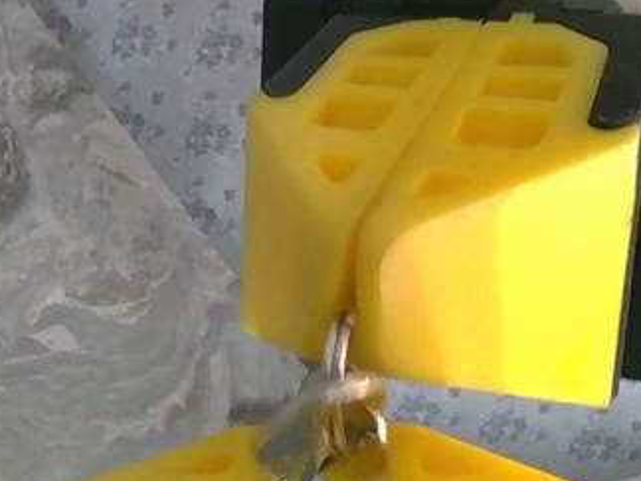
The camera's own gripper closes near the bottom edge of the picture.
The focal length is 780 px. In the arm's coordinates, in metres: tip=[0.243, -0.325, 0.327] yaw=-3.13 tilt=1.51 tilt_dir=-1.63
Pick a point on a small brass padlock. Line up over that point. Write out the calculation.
Small brass padlock: pixel (357, 468)
Where the gripper would land: (323, 467)
Offset right in the image ≈ -0.005 m (measured parallel to the ground, though from here the point appears right of the landing spot)
Offset up in the image ≈ -0.009 m
Image right, in the arm's axes = (cos(yaw), sin(yaw)) = (cos(-3.13), sin(-3.13)) = (-1.000, -0.012)
Image up, in the arm's axes = (-sin(yaw), cos(yaw)) = (0.012, -1.000)
Move = offset right × image right + offset up × image up = -0.005 × (-1.000, -0.012) + (-0.009) × (0.012, -1.000) = (0.005, 0.009) m
Goal = tip + move = (0.243, -0.325) + (0.005, 0.009) = (0.248, -0.316) m
Length of the move = √(0.005² + 0.009²) = 0.010 m
Lined up already (within 0.02 m)? 0.010 < 0.02, so yes
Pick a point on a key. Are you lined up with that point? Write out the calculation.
Key: pixel (337, 383)
Where the gripper would land: (323, 467)
Offset right in the image ≈ -0.014 m
Offset up in the image ≈ -0.006 m (measured parallel to the ground, though from here the point appears above the landing spot)
Image right, in the arm's axes = (cos(yaw), sin(yaw)) = (cos(-3.13), sin(-3.13)) = (-1.000, -0.012)
Image up, in the arm's axes = (-sin(yaw), cos(yaw)) = (0.012, -1.000)
Move = offset right × image right + offset up × image up = -0.014 × (-1.000, -0.012) + (-0.006) × (0.012, -1.000) = (0.014, 0.006) m
Goal = tip + move = (0.243, -0.325) + (0.014, 0.006) = (0.257, -0.319) m
Length of the move = √(0.014² + 0.006²) = 0.015 m
Lined up (within 0.02 m)? 0.015 < 0.02, so yes
